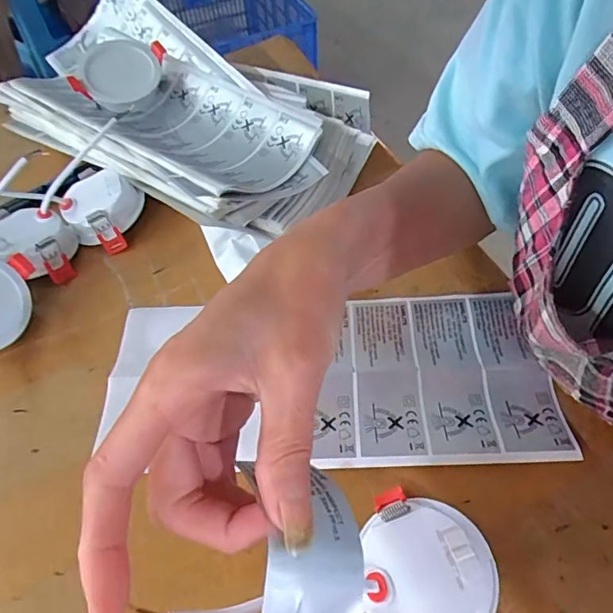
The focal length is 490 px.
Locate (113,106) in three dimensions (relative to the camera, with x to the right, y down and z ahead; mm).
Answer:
(-179, -186, 456)

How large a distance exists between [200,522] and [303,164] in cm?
30.8

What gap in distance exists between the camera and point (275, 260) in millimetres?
190

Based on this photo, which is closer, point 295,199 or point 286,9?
point 295,199

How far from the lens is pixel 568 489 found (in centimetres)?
27.9

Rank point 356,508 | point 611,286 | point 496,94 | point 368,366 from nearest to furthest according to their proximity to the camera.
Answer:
point 611,286, point 496,94, point 356,508, point 368,366

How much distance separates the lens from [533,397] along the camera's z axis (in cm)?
31.6

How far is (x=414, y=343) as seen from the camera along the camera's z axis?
1.139 ft

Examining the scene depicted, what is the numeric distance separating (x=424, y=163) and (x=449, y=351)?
0.128 metres

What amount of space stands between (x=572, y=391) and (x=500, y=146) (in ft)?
0.467

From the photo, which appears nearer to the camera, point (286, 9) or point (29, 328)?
point (29, 328)

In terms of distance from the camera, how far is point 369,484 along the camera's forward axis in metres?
0.293

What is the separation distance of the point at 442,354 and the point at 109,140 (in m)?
0.326

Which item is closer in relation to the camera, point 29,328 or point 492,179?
point 492,179

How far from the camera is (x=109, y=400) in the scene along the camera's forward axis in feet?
1.065

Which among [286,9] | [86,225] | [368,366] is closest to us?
[368,366]

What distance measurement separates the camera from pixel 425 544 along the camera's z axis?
9.62 inches

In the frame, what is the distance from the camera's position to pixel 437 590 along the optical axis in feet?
0.766

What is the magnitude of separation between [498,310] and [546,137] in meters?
0.158

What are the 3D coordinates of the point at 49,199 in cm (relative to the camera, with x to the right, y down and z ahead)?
(-21.4, -8.9, 40.9)

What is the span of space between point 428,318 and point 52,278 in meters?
0.297

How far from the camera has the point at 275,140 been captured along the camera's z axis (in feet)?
1.383

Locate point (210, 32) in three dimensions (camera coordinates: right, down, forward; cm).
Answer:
(-43.2, -124.0, 222.3)
